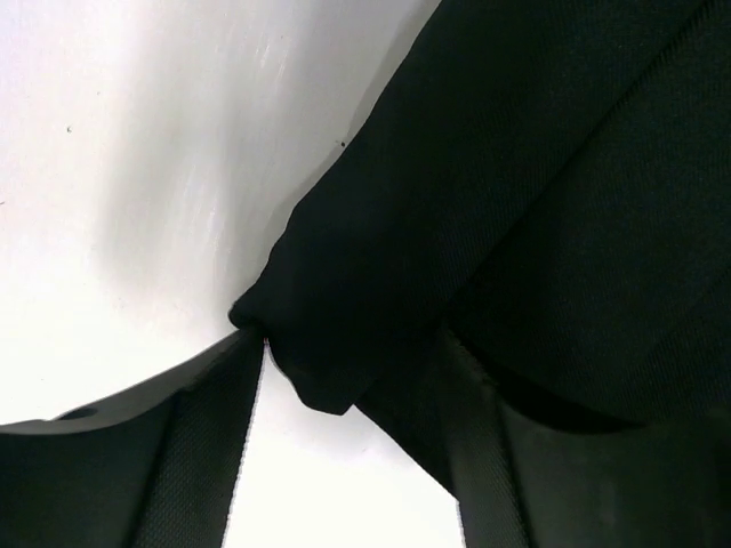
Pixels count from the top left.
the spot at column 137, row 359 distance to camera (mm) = 169
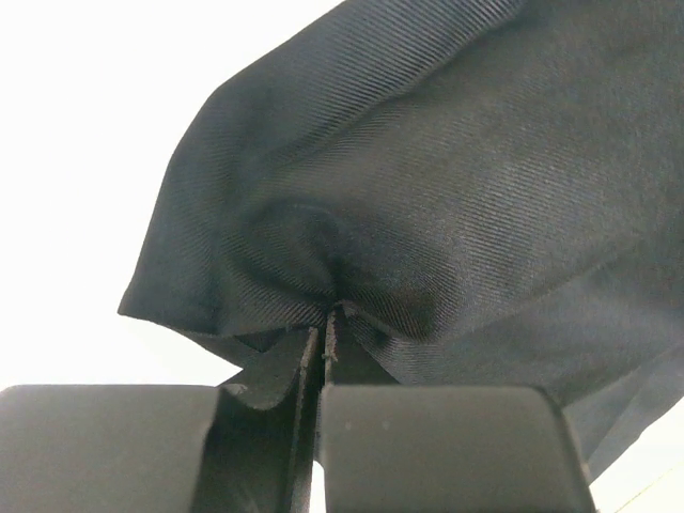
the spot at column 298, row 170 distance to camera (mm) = 120
